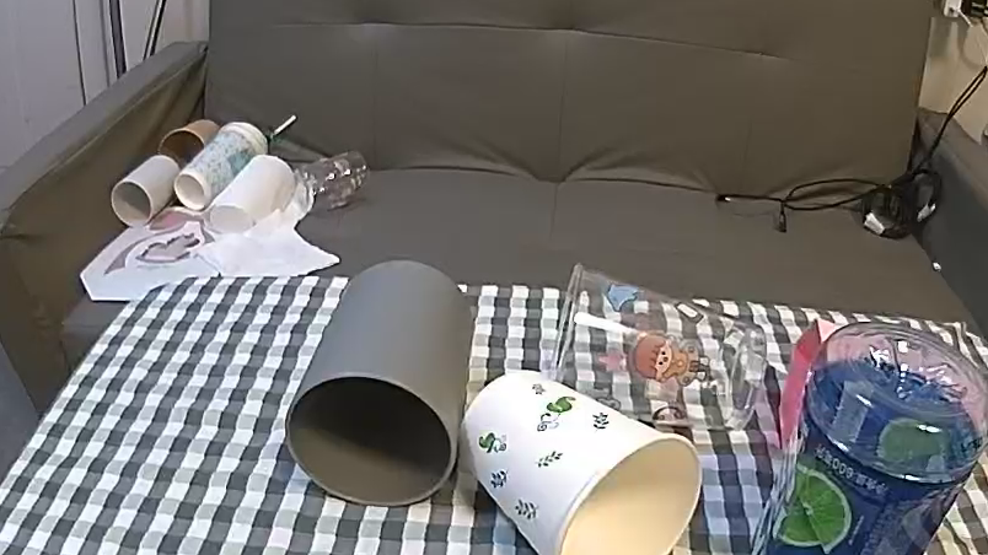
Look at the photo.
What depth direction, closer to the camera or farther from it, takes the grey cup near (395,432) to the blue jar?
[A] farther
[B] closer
[B]

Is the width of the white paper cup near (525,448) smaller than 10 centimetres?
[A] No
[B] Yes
[B]

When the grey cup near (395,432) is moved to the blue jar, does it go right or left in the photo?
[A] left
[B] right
[B]

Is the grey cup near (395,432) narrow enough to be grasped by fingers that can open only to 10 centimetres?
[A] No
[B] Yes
[B]

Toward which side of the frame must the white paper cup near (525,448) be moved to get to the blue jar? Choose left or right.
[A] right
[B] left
[A]

